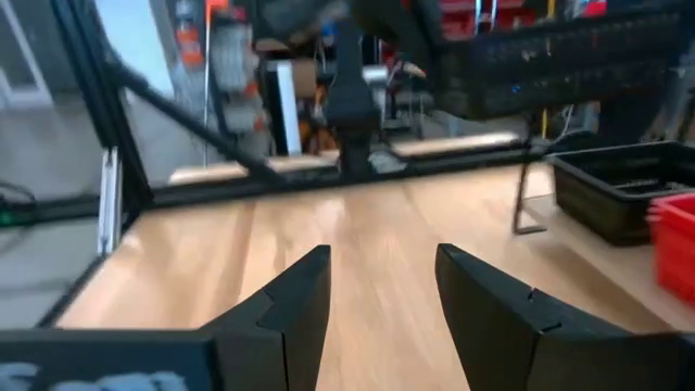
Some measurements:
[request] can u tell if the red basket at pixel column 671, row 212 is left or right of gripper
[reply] right
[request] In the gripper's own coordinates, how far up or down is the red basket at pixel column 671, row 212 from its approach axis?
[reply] down by 4.1 cm
